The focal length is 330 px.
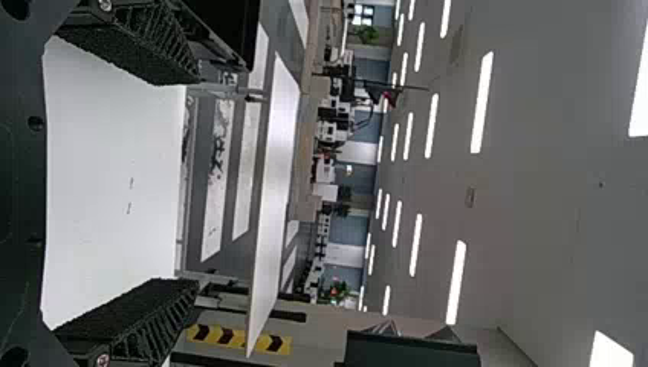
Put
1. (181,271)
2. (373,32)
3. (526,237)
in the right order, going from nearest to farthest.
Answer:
(181,271) → (526,237) → (373,32)

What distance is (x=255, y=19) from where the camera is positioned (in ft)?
1.561

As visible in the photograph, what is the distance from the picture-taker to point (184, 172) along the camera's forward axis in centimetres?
214.7

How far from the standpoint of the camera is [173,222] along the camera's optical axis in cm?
59.6

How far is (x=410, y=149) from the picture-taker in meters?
8.561

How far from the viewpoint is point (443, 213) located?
525.4 cm

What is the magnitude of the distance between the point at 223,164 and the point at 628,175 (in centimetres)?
282.4

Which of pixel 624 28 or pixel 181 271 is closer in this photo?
pixel 181 271

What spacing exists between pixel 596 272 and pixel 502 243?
49.18 inches

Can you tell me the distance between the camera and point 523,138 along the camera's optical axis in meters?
3.171

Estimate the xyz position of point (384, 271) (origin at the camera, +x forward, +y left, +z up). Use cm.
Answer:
(971.6, -176.4, -262.6)

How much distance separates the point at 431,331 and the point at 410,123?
6.588 metres

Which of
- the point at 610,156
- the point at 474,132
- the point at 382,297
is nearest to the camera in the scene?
the point at 610,156

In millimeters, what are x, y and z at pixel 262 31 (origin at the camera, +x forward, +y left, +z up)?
(3527, 663, 1612)

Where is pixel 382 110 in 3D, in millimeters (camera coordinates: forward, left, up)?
(12119, -2142, 2602)

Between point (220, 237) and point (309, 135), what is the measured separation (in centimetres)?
506.8

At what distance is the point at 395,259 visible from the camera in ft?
28.081

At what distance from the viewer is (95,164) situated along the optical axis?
39.1 cm

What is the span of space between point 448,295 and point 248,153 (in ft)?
10.955

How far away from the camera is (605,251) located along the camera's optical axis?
79.82 inches

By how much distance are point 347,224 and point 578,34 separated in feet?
34.647

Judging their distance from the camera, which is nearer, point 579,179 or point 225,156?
point 579,179

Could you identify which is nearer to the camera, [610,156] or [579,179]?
[610,156]
